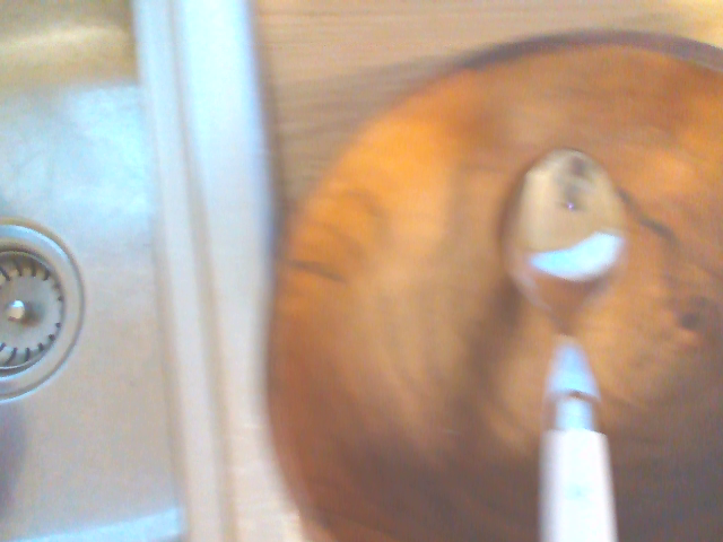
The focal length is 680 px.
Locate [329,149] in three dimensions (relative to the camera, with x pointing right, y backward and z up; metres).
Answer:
(-0.012, -0.241, 0.041)

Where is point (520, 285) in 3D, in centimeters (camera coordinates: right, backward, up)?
(5.2, -22.9, -0.7)

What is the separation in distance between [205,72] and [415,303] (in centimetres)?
11.0

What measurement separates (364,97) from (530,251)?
79 mm

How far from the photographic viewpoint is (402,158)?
0.211 metres

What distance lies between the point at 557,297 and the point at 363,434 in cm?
7.7

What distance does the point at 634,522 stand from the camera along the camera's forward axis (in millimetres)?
224

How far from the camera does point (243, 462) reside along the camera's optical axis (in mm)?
231

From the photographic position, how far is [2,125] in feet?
1.497

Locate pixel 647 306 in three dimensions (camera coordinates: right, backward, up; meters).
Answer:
(0.094, -0.228, -0.014)

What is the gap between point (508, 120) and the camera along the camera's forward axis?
21.8 cm

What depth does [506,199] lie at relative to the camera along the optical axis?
0.231 metres

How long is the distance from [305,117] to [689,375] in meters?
0.155

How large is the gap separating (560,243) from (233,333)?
11.3 centimetres

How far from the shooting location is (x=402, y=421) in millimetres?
226

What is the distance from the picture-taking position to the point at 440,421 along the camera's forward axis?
0.227m

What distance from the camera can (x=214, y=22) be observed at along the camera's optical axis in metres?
0.245

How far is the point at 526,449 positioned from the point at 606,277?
62 mm
